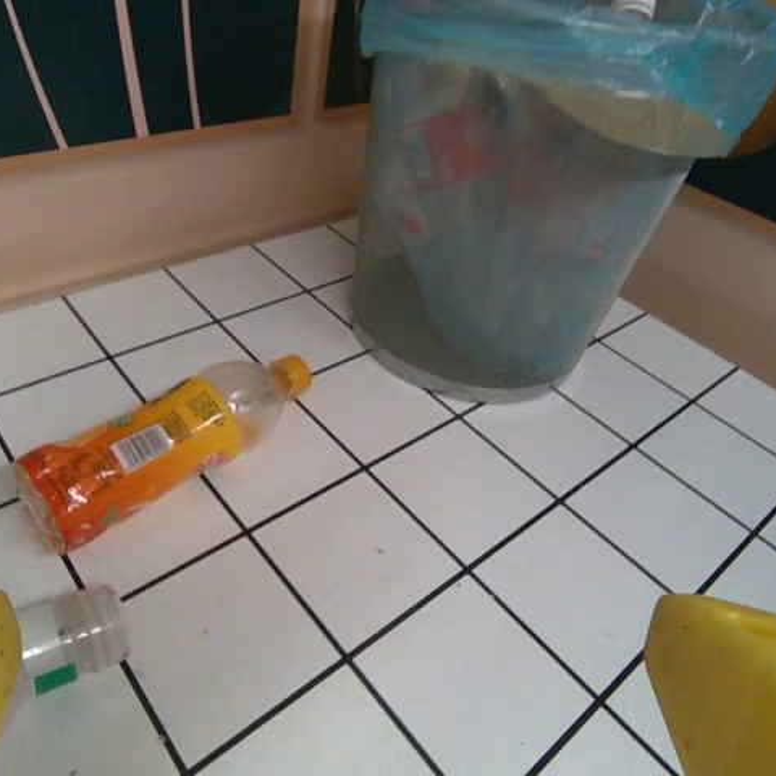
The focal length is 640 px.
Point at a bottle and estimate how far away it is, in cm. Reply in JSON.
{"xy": [84, 484], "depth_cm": 35.2}
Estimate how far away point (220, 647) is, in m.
0.348
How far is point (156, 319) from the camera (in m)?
0.555
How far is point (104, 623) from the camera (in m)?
0.310
